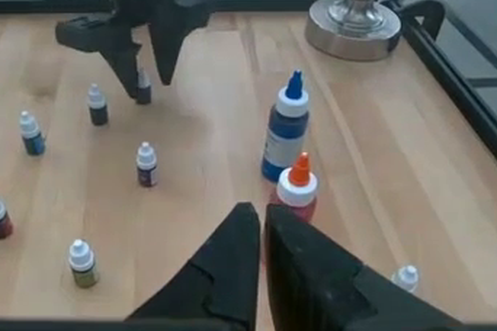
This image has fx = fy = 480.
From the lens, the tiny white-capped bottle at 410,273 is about 35 cm away.
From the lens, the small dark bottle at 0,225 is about 39 cm away.
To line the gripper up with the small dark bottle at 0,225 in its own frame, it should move 19 cm left and 14 cm down.
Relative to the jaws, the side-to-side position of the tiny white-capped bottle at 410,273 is 13 cm right.
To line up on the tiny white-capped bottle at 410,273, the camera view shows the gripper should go down.
